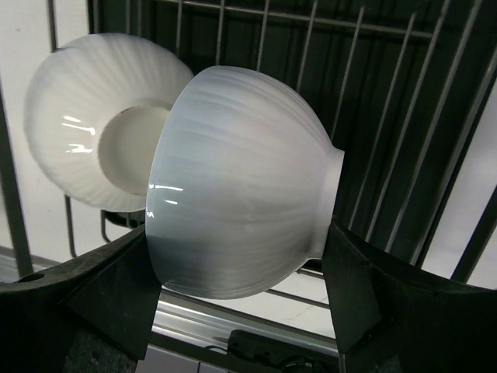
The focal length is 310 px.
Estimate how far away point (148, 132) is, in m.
0.165
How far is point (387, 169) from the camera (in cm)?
24.5
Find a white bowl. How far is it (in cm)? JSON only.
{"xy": [102, 93], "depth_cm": 15.6}
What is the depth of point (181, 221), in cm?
11.0
